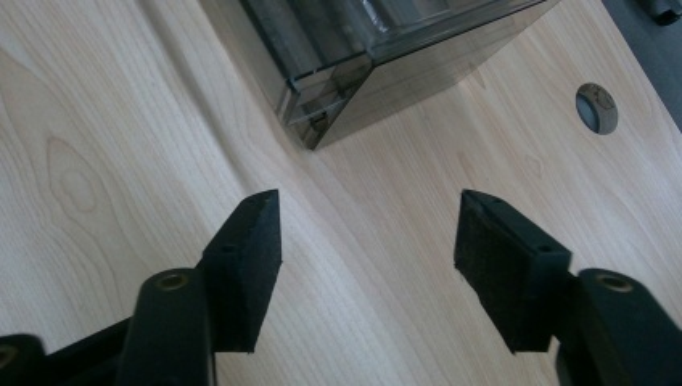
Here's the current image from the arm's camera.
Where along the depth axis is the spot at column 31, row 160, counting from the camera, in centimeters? 18.0 centimeters
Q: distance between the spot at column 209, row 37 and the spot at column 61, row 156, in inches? 4.3 inches
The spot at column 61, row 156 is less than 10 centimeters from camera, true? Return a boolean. false
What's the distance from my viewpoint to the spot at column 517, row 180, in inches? 10.5 inches
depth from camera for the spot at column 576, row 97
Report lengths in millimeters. 305 millimeters
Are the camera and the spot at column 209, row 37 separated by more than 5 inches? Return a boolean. true
